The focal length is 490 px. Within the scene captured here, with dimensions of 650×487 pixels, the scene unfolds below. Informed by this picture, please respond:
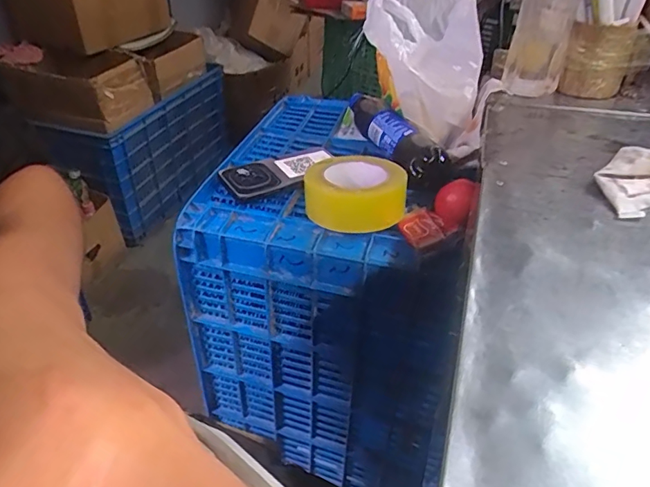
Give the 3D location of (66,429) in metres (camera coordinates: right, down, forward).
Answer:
(-0.061, 0.044, 0.116)

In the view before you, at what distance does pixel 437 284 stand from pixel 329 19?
122.3 centimetres

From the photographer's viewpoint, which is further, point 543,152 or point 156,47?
point 156,47

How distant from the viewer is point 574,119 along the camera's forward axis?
60.3 cm

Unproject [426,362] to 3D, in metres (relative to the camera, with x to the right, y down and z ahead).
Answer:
(0.127, 0.150, 0.622)

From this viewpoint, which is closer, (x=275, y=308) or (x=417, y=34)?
(x=275, y=308)

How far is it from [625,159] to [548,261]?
176 millimetres

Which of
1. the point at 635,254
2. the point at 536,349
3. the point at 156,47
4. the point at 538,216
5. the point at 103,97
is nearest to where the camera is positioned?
the point at 536,349

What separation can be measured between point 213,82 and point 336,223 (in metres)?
1.458

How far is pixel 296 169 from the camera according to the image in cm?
69.1

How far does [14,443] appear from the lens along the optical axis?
0.109m

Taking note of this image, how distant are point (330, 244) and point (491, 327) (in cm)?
28.1

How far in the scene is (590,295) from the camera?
34.9 centimetres

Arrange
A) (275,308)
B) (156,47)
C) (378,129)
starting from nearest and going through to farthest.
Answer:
(275,308)
(378,129)
(156,47)

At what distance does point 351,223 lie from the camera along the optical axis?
572mm

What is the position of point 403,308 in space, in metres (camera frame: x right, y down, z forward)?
(0.092, 0.077, 0.583)

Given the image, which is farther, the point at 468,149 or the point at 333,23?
the point at 333,23

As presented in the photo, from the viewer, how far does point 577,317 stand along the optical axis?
13.02 inches

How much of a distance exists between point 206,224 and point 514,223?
14.00 inches

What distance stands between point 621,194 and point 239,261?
0.410 m

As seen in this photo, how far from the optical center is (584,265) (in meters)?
0.376

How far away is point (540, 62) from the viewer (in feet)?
2.215

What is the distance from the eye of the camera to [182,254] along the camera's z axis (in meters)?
0.621
